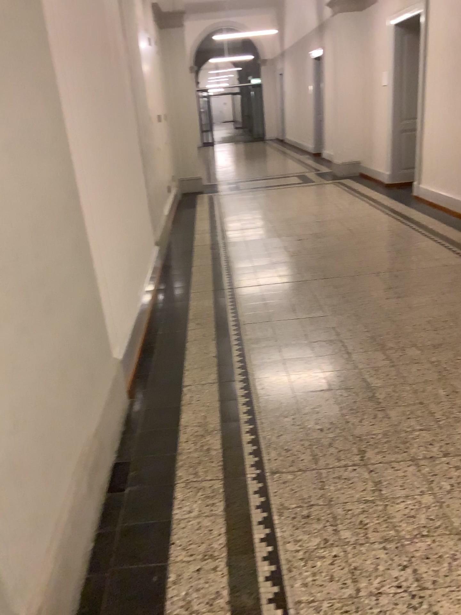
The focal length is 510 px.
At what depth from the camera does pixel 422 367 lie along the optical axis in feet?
9.28

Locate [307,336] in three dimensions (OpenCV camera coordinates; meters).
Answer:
(0.51, 0.23, 3.34)

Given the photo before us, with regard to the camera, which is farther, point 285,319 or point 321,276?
point 321,276

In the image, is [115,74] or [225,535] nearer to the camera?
[225,535]

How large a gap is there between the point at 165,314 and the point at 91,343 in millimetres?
1707

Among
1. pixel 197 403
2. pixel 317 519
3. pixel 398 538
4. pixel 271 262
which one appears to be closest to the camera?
pixel 398 538

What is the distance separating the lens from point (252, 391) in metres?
2.76

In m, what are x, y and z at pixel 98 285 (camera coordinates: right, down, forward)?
(-0.63, -0.07, 2.45)

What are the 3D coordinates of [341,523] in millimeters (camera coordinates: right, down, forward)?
(403, 806, 1850)

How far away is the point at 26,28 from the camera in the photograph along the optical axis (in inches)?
69.1

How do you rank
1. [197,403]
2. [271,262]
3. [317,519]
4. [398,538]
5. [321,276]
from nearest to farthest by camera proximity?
[398,538] < [317,519] < [197,403] < [321,276] < [271,262]

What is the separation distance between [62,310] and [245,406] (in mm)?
1155

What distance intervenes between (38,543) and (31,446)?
26cm

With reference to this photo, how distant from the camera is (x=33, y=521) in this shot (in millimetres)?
1428

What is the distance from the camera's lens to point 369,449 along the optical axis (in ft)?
7.32

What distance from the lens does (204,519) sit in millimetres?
1931

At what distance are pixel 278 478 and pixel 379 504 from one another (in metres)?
0.41

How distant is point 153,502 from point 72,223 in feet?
3.87

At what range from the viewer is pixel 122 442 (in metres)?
2.39

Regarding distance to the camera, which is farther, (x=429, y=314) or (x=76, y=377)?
(x=429, y=314)

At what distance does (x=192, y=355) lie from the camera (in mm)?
3230

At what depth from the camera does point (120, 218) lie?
10.9 ft

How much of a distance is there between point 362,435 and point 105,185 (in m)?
1.97
